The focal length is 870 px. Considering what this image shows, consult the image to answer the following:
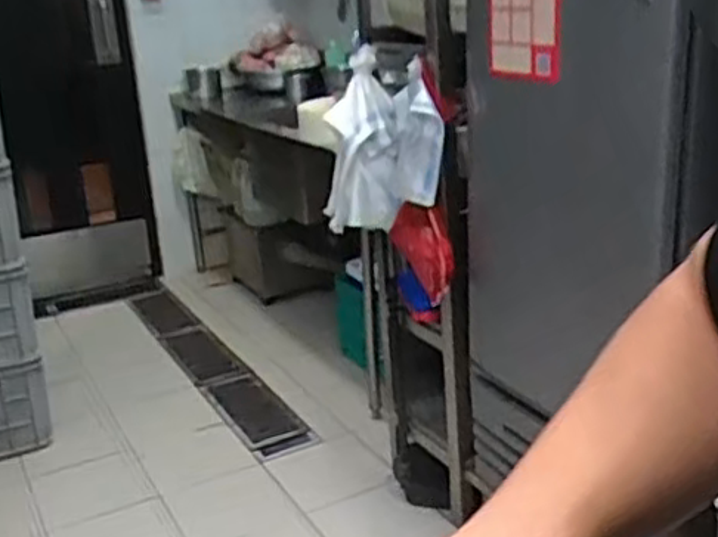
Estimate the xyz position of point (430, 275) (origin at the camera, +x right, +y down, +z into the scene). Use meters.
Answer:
(0.158, 0.015, 1.921)

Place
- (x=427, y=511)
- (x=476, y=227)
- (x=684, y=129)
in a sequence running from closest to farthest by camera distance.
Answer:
(x=684, y=129) → (x=476, y=227) → (x=427, y=511)

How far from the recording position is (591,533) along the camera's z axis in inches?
14.38

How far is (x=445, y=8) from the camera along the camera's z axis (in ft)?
5.613

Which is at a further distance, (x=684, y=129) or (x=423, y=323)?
(x=423, y=323)

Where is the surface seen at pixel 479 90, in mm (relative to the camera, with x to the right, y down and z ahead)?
(249, -368, 1799)

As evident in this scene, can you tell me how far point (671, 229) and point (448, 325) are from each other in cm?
70.7

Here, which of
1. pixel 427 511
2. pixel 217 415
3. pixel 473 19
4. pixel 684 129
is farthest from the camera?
pixel 217 415

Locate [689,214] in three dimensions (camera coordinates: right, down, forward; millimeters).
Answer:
(516, -84, 1348)

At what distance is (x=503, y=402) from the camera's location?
1989 mm

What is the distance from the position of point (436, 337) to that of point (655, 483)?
1.788 meters

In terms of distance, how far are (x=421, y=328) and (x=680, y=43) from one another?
3.343 ft

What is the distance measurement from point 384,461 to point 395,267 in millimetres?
639

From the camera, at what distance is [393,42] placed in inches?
78.11

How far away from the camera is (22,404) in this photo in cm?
265.4

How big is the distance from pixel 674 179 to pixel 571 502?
108.7cm

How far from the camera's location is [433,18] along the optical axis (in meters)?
1.715

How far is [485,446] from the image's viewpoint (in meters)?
1.992

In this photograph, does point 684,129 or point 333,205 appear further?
point 333,205

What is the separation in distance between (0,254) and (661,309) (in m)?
2.361

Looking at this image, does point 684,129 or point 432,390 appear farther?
point 432,390

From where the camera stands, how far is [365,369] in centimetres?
296.5

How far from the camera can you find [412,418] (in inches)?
93.12
